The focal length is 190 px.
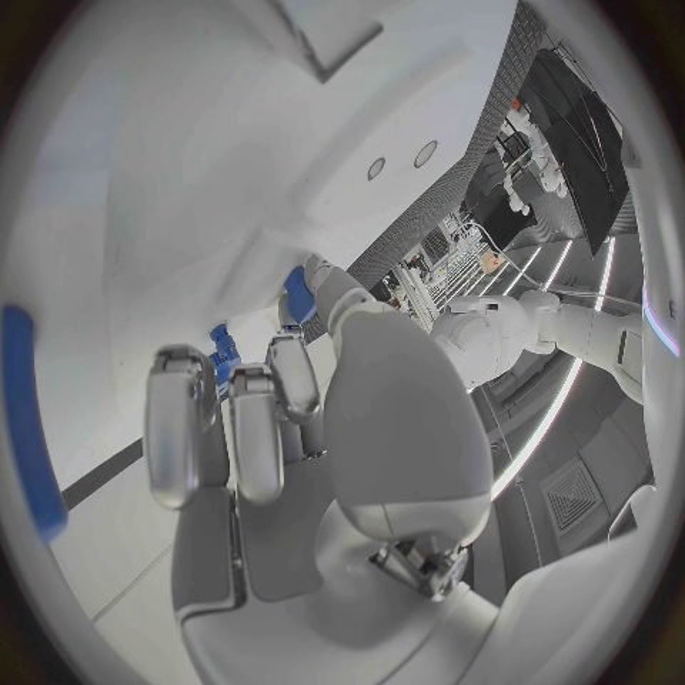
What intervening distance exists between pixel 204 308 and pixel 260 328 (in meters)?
0.097

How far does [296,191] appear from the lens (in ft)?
0.238

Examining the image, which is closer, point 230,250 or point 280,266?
point 230,250

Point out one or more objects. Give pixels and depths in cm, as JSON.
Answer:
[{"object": "blue peg", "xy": [220, 350], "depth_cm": 12.7}]

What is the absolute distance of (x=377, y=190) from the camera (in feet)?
0.370

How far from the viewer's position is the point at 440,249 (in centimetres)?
257.6

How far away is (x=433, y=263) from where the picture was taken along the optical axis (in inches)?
104.51

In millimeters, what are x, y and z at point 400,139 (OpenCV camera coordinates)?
(34, -85, 76)

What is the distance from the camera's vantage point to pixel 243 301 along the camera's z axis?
0.410 ft

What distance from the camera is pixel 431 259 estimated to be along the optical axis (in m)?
2.658

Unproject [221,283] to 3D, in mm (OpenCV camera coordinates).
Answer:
(-61, -25, 91)

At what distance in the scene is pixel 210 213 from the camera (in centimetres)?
5.2

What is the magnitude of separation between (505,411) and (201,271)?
4042mm

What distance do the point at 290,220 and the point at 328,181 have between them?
0.024 metres

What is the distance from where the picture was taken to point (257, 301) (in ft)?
0.460

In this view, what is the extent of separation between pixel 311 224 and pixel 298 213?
0.018 m

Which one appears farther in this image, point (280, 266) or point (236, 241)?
point (280, 266)

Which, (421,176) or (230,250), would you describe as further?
(421,176)
